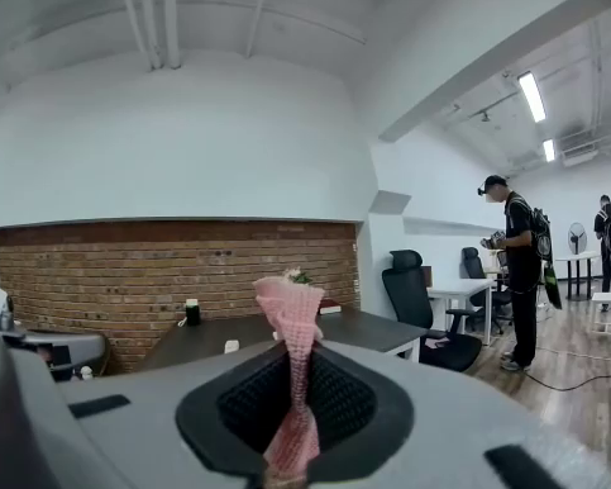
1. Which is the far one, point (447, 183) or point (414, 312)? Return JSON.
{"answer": "point (447, 183)"}
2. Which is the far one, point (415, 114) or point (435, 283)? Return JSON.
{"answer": "point (435, 283)"}
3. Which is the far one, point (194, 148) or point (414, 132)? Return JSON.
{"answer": "point (414, 132)"}
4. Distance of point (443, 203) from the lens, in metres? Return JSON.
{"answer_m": 2.12}
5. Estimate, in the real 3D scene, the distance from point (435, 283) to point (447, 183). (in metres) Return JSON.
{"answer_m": 1.40}
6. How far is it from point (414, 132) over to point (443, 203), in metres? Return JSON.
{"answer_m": 1.02}
